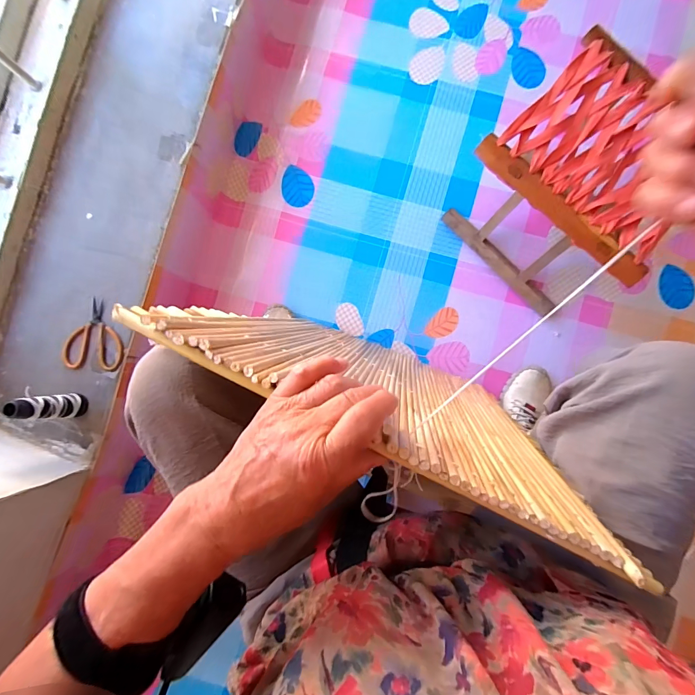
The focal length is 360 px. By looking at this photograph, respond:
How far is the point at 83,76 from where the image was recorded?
61.0 centimetres

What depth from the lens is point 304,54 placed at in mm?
754

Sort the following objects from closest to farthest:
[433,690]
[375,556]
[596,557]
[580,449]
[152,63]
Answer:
[433,690] → [596,557] → [375,556] → [580,449] → [152,63]

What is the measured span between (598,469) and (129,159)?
0.780 meters

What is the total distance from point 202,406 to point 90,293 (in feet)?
1.452

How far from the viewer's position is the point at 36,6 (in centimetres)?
57.0

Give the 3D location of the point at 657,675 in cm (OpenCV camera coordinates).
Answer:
(16.0, 16.9, 18.1)

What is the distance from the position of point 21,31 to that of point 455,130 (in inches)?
28.93

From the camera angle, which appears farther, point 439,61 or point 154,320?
point 439,61

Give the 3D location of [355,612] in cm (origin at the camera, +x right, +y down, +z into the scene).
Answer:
(0.6, 18.0, 24.6)

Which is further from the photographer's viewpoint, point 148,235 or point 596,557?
point 148,235

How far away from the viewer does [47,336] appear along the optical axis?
2.059 feet

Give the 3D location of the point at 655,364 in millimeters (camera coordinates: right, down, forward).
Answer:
(288, 15, 329)

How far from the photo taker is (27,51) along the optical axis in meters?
0.575

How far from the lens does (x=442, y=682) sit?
0.632 feet

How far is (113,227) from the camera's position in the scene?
60.3 centimetres

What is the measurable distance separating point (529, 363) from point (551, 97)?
435mm

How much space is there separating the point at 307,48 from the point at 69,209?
22.07 inches

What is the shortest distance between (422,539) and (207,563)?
193mm

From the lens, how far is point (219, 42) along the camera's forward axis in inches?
24.26

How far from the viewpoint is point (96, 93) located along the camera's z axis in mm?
610

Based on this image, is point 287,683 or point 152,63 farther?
point 152,63

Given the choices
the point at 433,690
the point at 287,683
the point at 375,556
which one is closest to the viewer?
the point at 433,690
